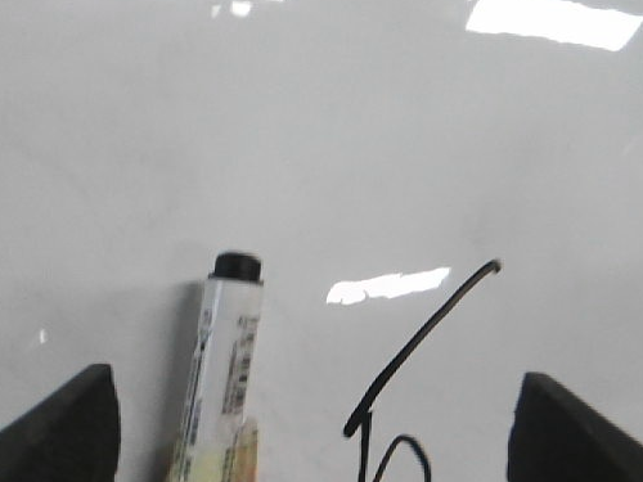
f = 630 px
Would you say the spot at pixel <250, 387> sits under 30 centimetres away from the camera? yes
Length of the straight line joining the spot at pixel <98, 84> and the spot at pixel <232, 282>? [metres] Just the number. 0.064
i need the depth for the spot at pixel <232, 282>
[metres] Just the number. 0.178
